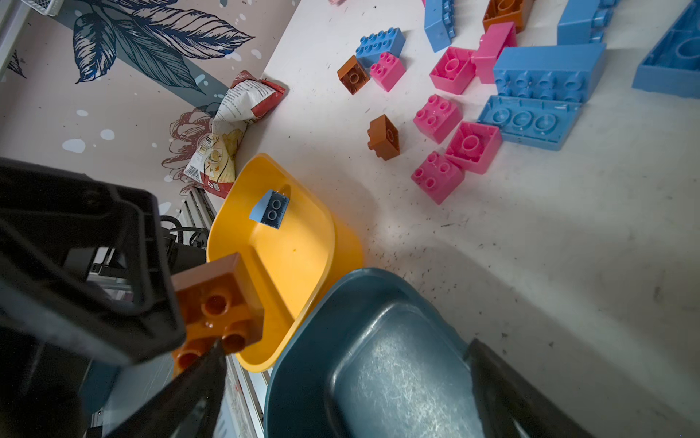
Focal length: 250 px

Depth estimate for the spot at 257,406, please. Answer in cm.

I'd estimate 29.6 cm.

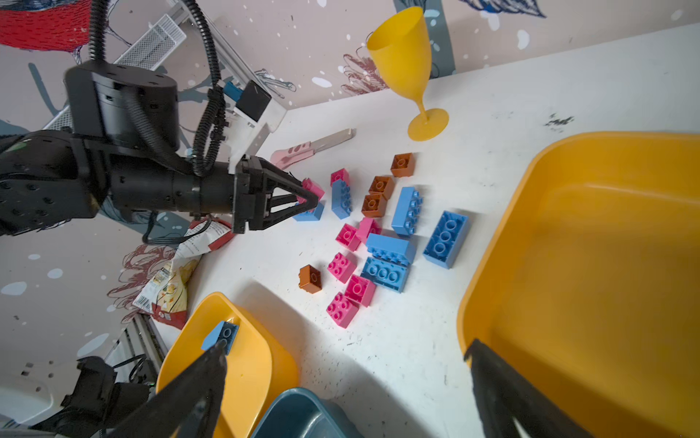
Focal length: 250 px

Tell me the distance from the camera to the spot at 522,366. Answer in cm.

Looks like 22.6 cm.

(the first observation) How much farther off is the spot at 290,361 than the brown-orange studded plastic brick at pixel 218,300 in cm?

I'd say 10.9 cm.

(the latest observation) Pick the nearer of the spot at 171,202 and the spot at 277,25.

The spot at 171,202 is closest.

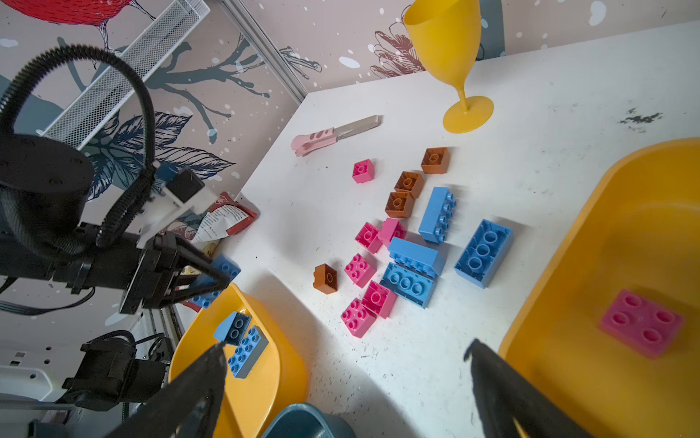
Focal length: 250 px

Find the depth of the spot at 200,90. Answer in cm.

69.1 cm.

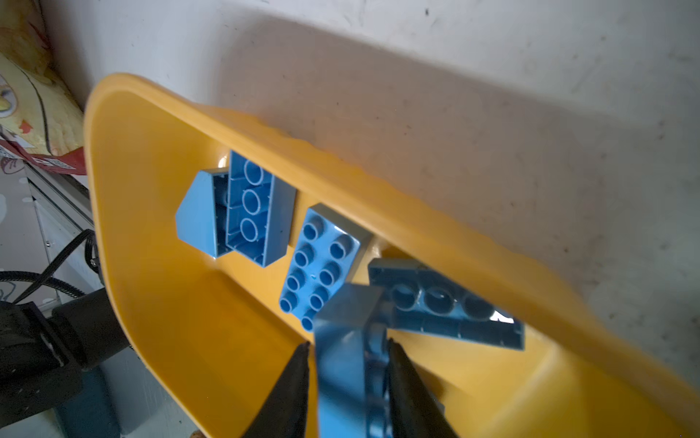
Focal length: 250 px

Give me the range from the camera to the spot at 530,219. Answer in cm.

I'd estimate 9.9 cm.

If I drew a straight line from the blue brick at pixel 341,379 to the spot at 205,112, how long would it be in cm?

Straight line: 9.3 cm.

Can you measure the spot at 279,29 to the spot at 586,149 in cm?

Estimated: 14.4 cm.

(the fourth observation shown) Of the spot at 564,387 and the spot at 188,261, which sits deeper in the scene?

The spot at 188,261, by depth.

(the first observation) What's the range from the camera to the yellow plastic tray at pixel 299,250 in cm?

32.5 cm from the camera.

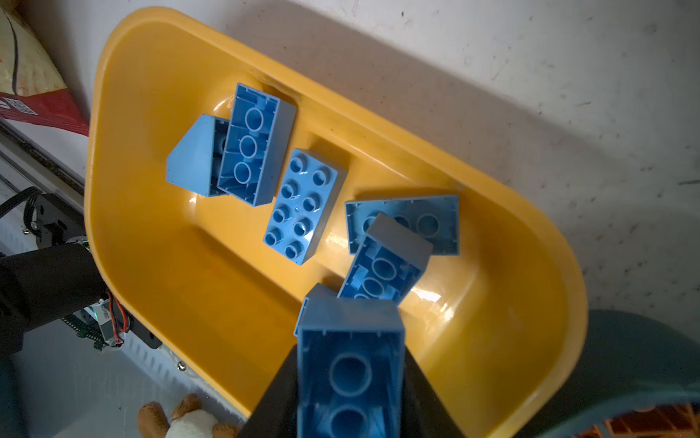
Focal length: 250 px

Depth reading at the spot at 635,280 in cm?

About 12.5 cm.

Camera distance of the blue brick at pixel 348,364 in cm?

It's about 7.4 cm away.

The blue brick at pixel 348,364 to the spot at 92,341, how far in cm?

Close to 40.2 cm.

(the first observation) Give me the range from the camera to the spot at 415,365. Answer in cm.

Depth: 19.6 cm.

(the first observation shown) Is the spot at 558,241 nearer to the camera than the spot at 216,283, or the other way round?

The spot at 216,283 sits closer.

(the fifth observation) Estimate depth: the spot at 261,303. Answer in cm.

19.4 cm or so.

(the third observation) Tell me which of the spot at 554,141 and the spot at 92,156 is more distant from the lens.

It's the spot at 92,156.

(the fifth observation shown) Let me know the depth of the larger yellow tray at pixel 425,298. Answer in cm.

Maybe 15.8 cm.

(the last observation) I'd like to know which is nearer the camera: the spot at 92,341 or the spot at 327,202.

Going with the spot at 327,202.

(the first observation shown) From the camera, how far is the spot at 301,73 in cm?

About 48.4 cm.

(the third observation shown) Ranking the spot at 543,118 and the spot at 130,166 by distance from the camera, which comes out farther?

Farther: the spot at 130,166

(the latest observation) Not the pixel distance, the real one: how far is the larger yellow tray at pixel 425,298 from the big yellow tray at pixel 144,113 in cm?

It comes to 20.5 cm.

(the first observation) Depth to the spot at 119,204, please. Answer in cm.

I'd say 9.7 cm.

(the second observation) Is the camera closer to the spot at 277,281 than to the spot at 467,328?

no

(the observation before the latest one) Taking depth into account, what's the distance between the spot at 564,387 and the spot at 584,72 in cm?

Around 11.4 cm, point to point.

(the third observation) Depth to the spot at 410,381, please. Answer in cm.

Roughly 26.1 cm.

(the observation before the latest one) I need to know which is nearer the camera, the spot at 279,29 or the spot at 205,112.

The spot at 205,112 is closest.

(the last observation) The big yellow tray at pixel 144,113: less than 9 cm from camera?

no

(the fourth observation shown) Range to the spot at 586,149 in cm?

It's roughly 8.7 cm from the lens.

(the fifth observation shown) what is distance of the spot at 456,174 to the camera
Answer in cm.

I'd estimate 8.3 cm.

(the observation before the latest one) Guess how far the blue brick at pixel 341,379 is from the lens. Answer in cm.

Roughly 8.4 cm from the viewpoint.

